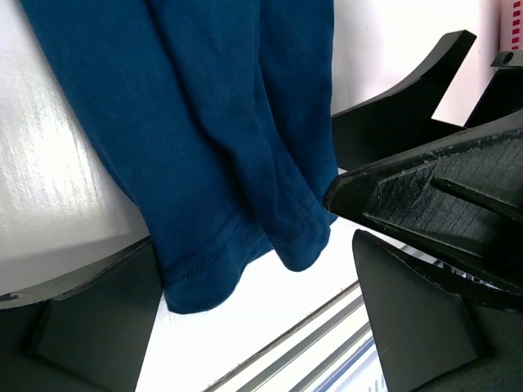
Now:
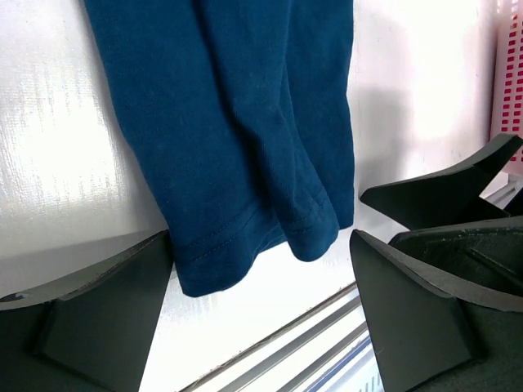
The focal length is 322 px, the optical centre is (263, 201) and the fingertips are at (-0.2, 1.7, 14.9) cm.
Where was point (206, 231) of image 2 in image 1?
[184, 253]
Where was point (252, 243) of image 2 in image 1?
[237, 258]
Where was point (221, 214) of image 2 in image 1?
[199, 234]
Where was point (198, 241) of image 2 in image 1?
[177, 264]
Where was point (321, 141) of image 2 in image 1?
[305, 142]
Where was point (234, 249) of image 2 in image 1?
[217, 268]
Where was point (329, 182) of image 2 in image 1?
[317, 184]
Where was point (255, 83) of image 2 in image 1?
[224, 93]
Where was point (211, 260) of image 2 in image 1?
[192, 283]
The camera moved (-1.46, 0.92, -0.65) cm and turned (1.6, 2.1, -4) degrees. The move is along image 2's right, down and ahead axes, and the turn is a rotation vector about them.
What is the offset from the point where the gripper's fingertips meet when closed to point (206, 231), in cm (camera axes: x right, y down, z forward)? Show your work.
In image 1: (184, 253)
Lens distortion: small
With the camera's turn undone = (184, 253) rotated by (-1.6, -2.1, 4) degrees = (167, 257)
Disparity in x = 167 − 206 = -39 px
Pixels from centre = 167 − 263 = -96 px
Depth = (focal length × move right − pixels from centre × move ahead) / disparity = (322 × (-1.46) − (-96) × (-0.65)) / (-39) = (-470.12 − 62.4) / (-39) = -532.52 / (-39) = 13.7 cm
Right of the camera = (x − centre x) × depth / focal length = (206 − 263) × 13.7 / 322 = -2.4 cm
Down from the camera = (y − centre y) × depth / focal length = (231 − 201) × 13.7 / 322 = 1.3 cm
Offset = (right, down, depth) − fingertips = (-2.4, 1.3, 13.7) − (-0.2, 1.7, 14.9) = (-2.2, -0.4, -1.2) cm
Between the fingers? maybe
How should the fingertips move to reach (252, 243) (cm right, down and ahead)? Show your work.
In image 1: (237, 258)
Lens distortion: small
With the camera's turn undone = (237, 258) rotated by (-1.6, -2.1, 4) degrees = (221, 265)
Disparity in x = 221 − 252 = -31 px
Pixels from centre = 221 − 263 = -42 px
Depth = (focal length × move right − pixels from centre × move ahead) / disparity = (322 × (-1.46) − (-42) × (-0.65)) / (-31) = (-470.12 − 27.3) / (-31) = -497.42 / (-31) = 16.0 cm
Right of the camera = (x − centre x) × depth / focal length = (252 − 263) × 16.0 / 322 = -0.5 cm
Down from the camera = (y − centre y) × depth / focal length = (243 − 201) × 16.0 / 322 = 2.1 cm
Offset = (right, down, depth) − fingertips = (-0.5, 2.1, 16.0) − (-0.2, 1.7, 14.9) = (-0.3, 0.4, 1.1) cm
Between the fingers? maybe
